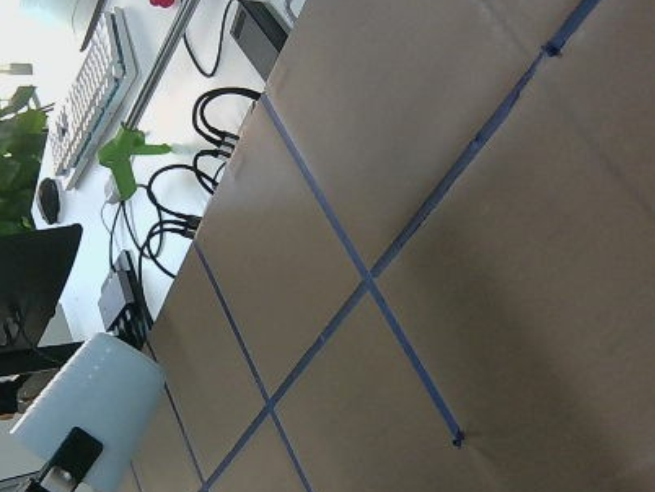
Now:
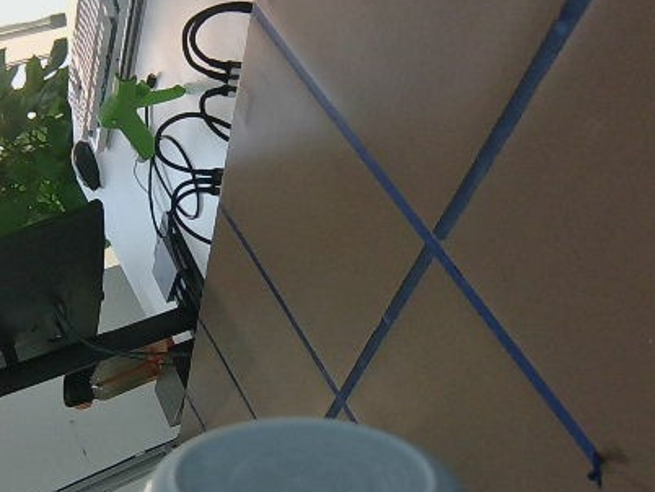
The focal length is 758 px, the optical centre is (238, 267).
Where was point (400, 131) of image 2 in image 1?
[358, 198]
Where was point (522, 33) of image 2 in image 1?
[451, 145]
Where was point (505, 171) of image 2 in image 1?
[427, 232]
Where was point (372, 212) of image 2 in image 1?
[326, 255]
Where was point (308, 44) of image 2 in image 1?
[301, 129]
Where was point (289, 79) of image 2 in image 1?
[279, 150]
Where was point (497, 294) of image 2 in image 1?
[408, 317]
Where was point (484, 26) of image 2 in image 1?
[428, 137]
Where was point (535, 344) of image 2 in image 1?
[428, 354]
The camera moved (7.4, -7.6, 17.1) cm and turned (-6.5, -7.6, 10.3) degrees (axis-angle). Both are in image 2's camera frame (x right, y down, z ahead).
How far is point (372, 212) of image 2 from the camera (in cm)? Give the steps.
Match in image 1: (326, 255)
Lens distortion: small
Corrected for the turn = (326, 255) rotated by (6.5, 7.6, -10.3) degrees = (419, 142)
Shift in y = 142 - 212 = -70 px
Pixels from centre = 142 - 267 = -125 px
Depth = (focal length * move down - pixels from centre * move ahead) / shift = (758 * (-7.6) - (-125) * 17.1) / (-70) = (-5760.8 - (-2137.5)) / (-70) = -3623.3 / (-70) = 51.8 cm
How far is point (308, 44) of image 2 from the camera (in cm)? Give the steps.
Match in image 1: (301, 129)
Lens distortion: small
Corrected for the turn = (301, 129) rotated by (6.5, 7.6, -10.3) degrees = (372, 16)
Shift in x = 372 - 308 = 64 px
Pixels from centre = 372 - 238 = 134 px
Depth = (focal length * move right - pixels from centre * move ahead) / shift = (758 * 7.4 - 134 * 17.1) / 64 = (5609.2 - 2291.4) / 64 = 3317.8 / 64 = 51.8 cm
